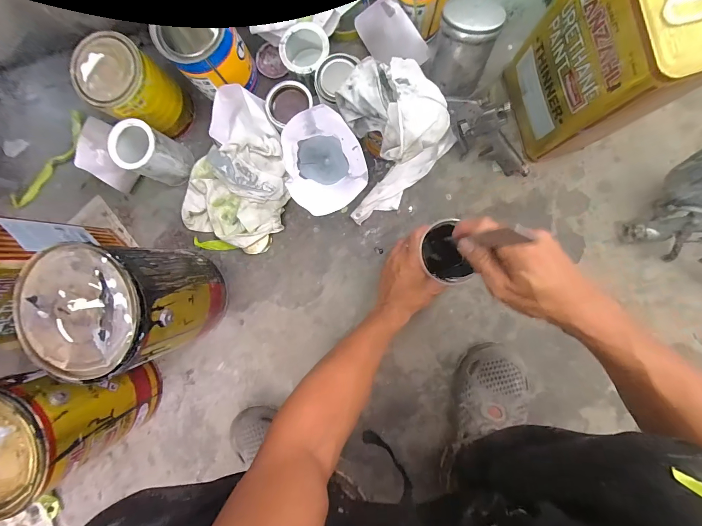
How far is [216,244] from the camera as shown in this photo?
21.76 inches

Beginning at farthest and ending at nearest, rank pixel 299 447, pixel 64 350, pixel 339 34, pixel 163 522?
pixel 339 34
pixel 64 350
pixel 299 447
pixel 163 522

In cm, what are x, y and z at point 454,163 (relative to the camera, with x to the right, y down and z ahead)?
(17.3, -16.7, 53.4)

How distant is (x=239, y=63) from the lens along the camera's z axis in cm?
47.8

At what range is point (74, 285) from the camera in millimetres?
362

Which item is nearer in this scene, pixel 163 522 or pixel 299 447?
pixel 163 522

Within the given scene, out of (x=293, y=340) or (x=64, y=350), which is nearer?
(x=64, y=350)

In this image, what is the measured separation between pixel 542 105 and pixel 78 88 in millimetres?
635

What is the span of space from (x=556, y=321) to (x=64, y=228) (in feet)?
2.12

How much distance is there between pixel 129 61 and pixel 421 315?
56.3cm

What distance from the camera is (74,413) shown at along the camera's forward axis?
0.41 metres

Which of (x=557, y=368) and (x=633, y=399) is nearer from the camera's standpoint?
(x=633, y=399)

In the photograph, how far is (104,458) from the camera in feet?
1.91

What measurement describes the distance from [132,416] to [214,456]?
0.16m

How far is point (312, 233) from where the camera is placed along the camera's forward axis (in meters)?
0.54

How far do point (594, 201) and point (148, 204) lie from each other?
77.5 cm

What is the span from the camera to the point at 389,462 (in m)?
0.56

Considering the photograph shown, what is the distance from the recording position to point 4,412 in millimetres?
366

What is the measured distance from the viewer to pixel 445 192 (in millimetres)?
532

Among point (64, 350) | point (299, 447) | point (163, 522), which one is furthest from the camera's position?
point (64, 350)

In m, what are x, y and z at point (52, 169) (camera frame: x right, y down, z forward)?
(-0.552, -0.173, 0.589)

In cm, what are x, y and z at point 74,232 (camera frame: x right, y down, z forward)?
(-41.7, -4.6, 48.1)

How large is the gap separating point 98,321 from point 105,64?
345 millimetres
